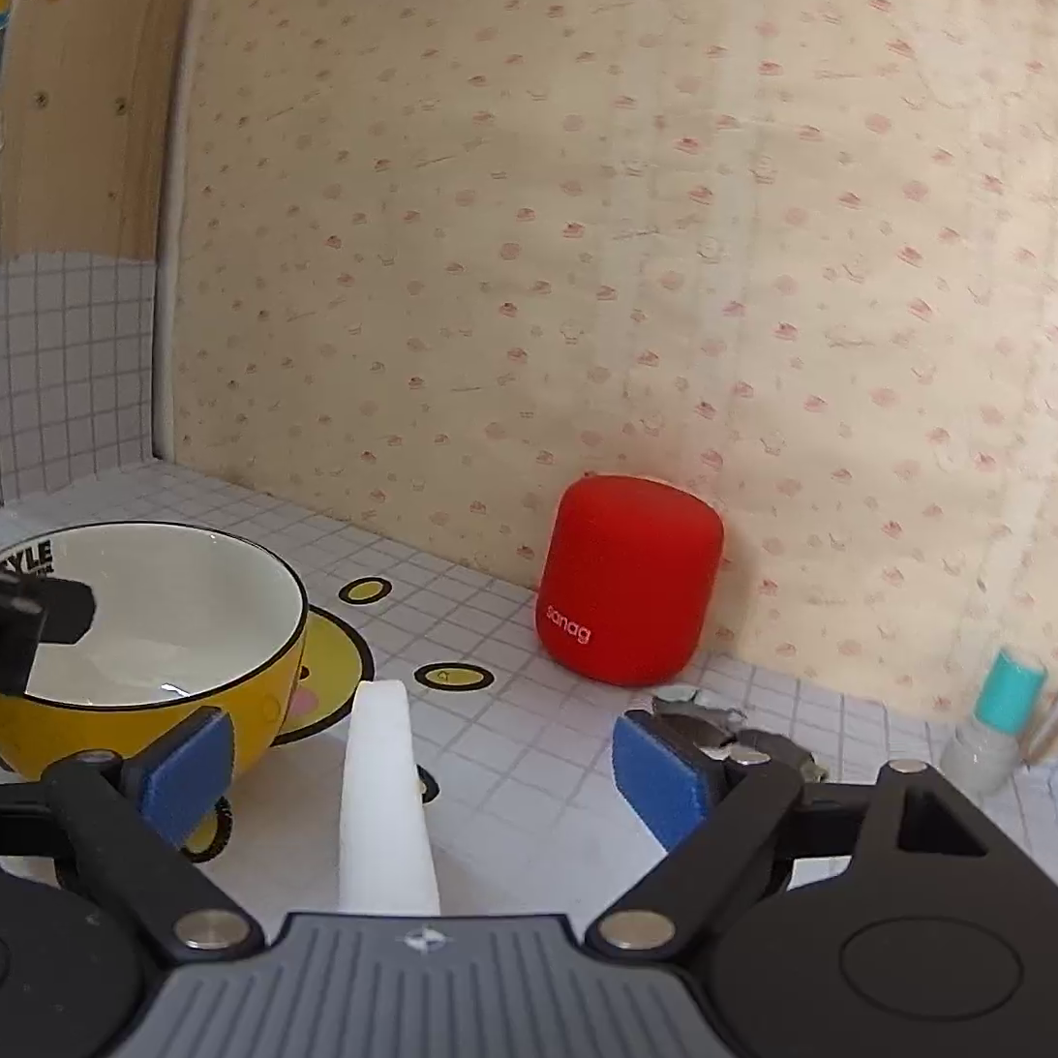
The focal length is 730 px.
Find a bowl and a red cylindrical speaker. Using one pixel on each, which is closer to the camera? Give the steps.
Bowl: pixel (196, 620), depth ~ 24.9 cm
Red cylindrical speaker: pixel (632, 559), depth ~ 28.9 cm
Comparison: 24.9 < 28.9
Closer: bowl
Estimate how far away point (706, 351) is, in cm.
30.7
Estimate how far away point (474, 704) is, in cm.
29.1
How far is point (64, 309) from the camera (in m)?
0.407
